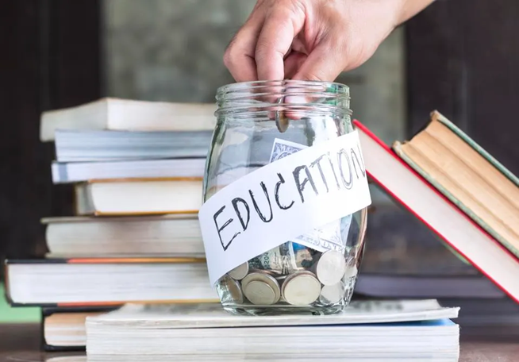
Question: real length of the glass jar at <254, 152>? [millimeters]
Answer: 145

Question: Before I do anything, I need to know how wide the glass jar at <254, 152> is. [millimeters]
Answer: 100

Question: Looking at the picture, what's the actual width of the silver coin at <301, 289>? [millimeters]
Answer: 23

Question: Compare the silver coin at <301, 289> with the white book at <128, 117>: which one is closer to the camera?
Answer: silver coin

